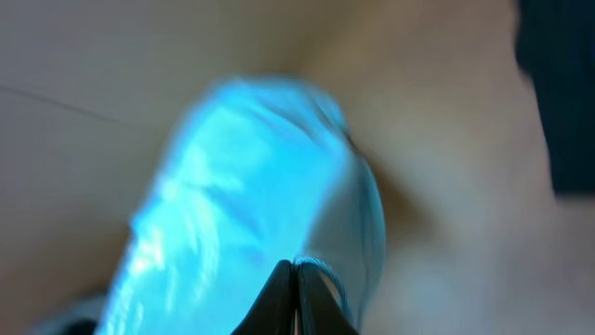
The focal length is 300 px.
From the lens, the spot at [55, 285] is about 26 in away.
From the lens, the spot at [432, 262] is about 17 in away.
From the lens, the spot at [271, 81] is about 23 in away.
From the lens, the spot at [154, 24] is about 15 in away.
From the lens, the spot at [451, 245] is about 17 in away.
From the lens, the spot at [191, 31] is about 16 in away.
